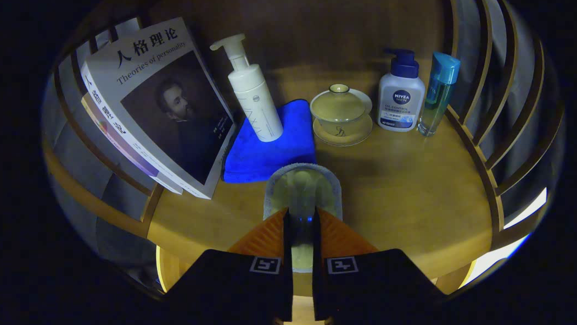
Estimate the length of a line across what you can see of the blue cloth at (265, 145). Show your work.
Actual span ≈ 13.5 cm
Endpoints: (225, 159), (312, 129)
Apparent span = √((312 − 225)² + (159 − 129)²) = 92 px
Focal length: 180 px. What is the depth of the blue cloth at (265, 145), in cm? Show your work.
Distance = focal length × actual span ÷ apparent span = 180 × 13.5 ÷ 92 = 26.4 cm
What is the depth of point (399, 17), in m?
0.176
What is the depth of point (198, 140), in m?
0.219
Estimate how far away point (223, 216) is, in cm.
20.0
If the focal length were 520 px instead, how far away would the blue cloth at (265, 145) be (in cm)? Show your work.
Distance = focal length × actual span ÷ apparent span = 520 × 13.5 ÷ 92 = 76.3 cm
